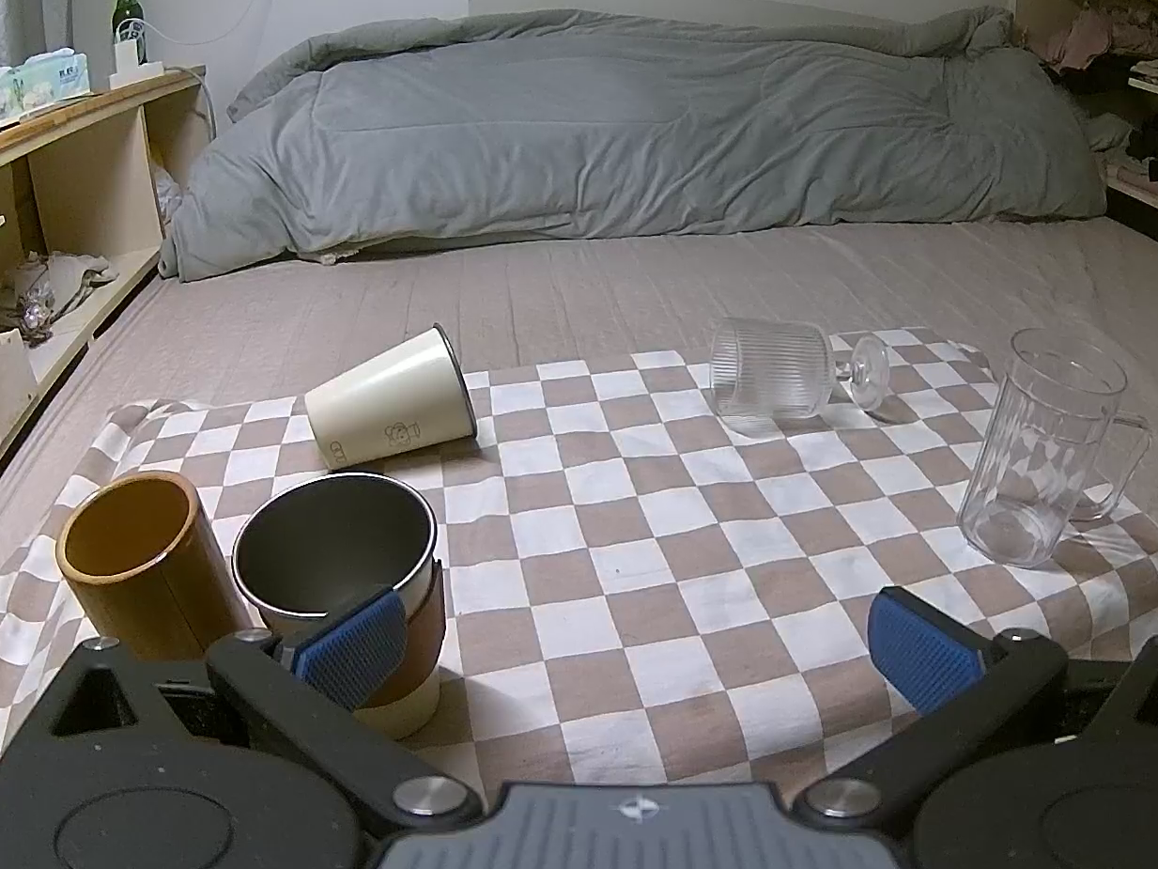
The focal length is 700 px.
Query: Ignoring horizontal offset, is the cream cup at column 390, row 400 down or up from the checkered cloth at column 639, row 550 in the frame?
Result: up
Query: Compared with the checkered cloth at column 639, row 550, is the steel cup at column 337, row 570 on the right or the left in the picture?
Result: left
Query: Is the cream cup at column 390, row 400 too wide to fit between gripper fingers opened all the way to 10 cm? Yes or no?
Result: no
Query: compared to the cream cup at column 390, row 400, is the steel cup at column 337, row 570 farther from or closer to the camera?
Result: closer
